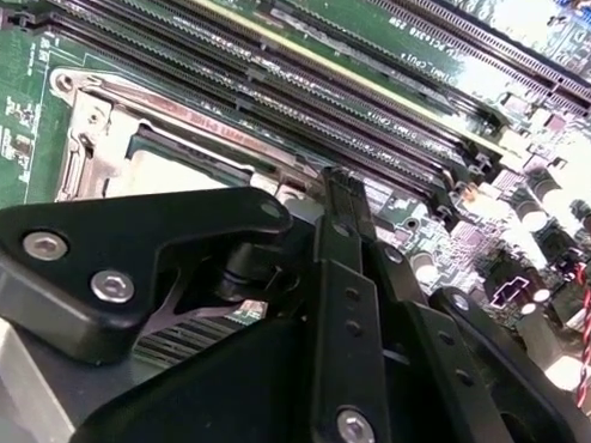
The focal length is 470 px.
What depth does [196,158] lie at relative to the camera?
0.16m

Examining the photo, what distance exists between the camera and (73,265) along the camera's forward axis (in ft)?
0.24

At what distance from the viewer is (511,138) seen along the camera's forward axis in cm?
13.2

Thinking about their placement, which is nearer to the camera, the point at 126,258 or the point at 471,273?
the point at 126,258

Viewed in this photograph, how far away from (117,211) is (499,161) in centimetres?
10.8

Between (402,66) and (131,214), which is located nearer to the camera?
(131,214)

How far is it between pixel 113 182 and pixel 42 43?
0.05m

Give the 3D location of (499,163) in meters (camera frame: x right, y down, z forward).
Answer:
(0.061, -0.017, 0.140)

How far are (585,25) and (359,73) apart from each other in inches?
2.53

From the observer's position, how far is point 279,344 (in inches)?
3.26

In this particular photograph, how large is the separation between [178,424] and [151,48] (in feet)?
0.38

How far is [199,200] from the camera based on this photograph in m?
0.10

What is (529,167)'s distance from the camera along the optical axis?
6.17 inches

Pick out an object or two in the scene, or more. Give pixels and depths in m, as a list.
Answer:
- cover [93, 143]: 0.160 m
- cpu [171, 170]: 0.158 m

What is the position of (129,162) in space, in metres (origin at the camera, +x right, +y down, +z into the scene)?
(-0.055, -0.020, 0.158)

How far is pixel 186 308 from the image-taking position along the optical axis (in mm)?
106

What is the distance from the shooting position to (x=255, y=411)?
68 mm

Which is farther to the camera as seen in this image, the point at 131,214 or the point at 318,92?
the point at 318,92
